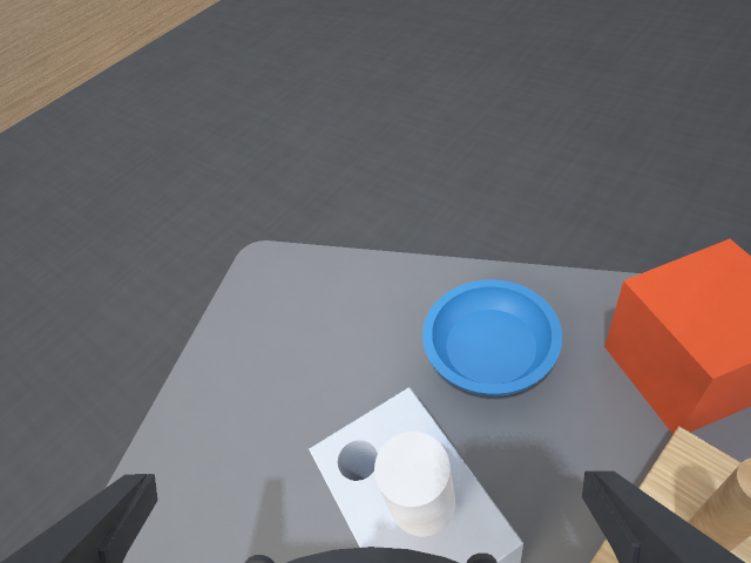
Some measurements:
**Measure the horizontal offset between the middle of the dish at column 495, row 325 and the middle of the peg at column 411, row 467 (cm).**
8.9

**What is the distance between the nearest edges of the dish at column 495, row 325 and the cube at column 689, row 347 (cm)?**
2.0

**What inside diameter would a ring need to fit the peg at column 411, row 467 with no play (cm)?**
2.3

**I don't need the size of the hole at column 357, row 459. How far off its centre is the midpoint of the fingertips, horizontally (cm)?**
3.2

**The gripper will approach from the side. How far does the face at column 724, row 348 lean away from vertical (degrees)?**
90

